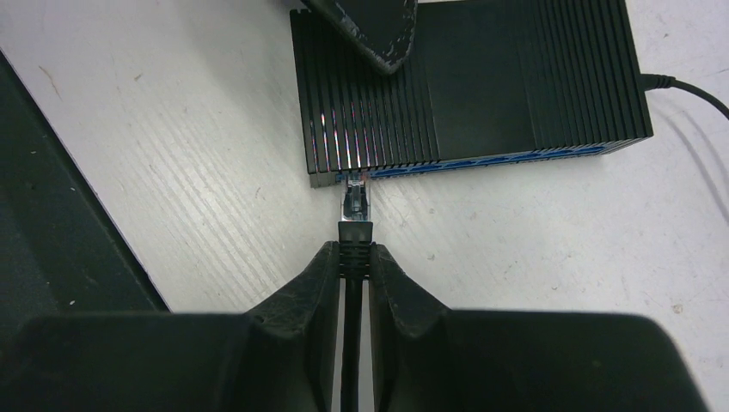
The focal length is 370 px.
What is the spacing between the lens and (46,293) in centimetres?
15.4

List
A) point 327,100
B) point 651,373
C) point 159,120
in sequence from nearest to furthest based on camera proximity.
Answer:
point 651,373
point 327,100
point 159,120

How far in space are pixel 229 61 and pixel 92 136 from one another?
67mm

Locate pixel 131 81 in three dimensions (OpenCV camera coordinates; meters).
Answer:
(-0.102, -0.054, 0.163)

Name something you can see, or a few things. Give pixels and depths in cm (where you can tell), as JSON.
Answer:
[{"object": "black cable", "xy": [351, 360]}, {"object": "switch", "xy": [481, 77], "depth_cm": 14.7}, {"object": "smooth table", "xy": [533, 257], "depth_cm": 17.2}]

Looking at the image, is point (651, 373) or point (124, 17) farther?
point (124, 17)

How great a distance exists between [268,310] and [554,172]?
151mm

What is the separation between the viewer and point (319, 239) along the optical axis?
0.17m

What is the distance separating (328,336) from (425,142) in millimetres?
85

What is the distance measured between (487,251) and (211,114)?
13.8 centimetres

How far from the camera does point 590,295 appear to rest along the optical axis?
0.566 feet

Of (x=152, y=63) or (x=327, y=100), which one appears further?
(x=152, y=63)

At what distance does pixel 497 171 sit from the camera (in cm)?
17.3

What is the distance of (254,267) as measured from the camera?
16.2 centimetres

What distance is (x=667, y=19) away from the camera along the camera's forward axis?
0.605 feet

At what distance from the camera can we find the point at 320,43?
143mm

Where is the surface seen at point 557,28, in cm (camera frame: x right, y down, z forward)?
(8.0, -7.2, 15.1)

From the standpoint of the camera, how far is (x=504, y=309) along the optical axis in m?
0.17
